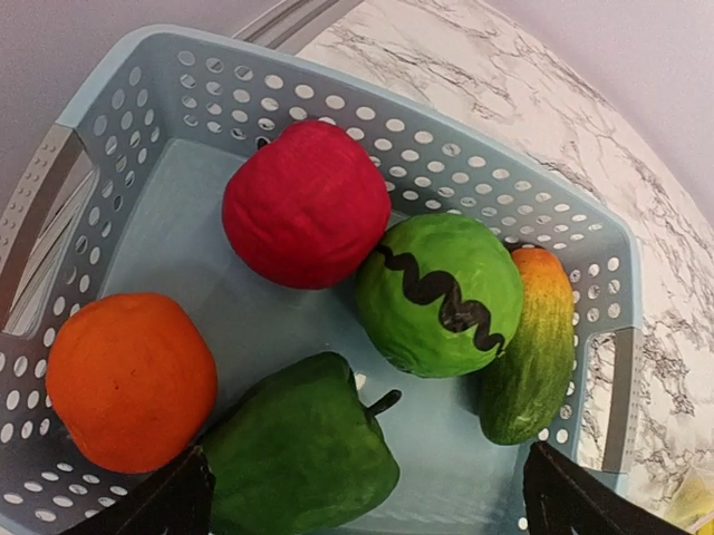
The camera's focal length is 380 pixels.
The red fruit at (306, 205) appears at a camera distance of 13.9 cm.
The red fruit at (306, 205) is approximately 6.9 cm in width.
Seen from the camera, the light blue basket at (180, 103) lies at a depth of 16.9 cm.
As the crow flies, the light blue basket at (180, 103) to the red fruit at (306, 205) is 10.4 cm.
